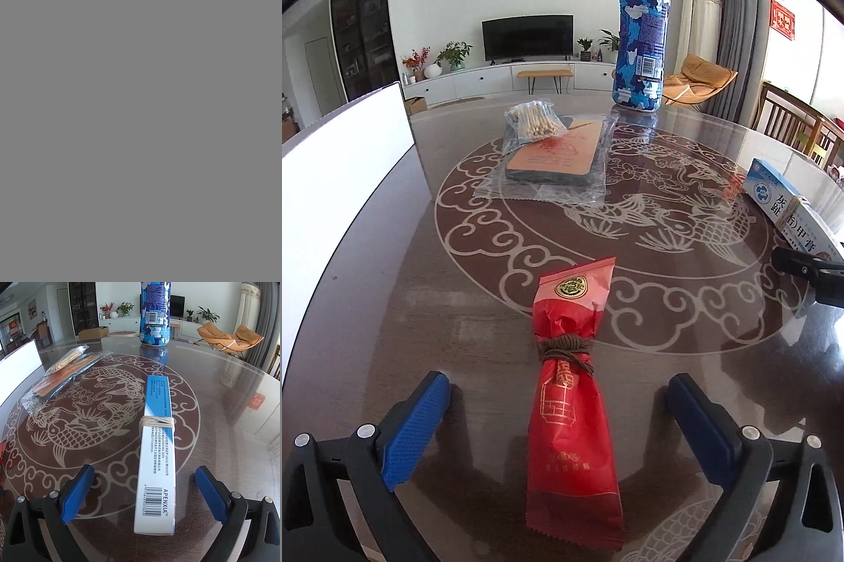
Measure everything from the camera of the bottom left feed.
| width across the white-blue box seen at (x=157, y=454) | 22 mm |
